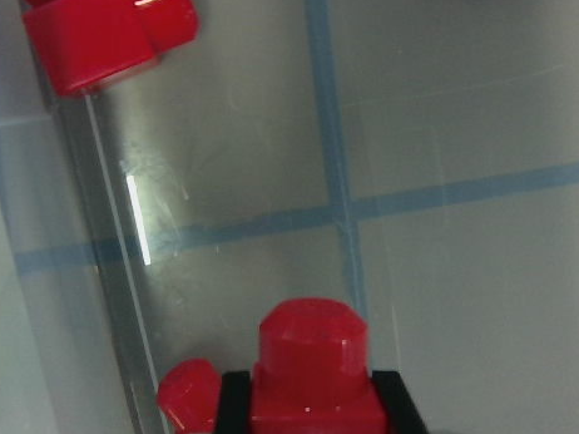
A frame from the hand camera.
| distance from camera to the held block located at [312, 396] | 136 millimetres. |
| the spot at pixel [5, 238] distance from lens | 183 millimetres. |
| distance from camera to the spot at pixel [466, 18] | 253 millimetres. |
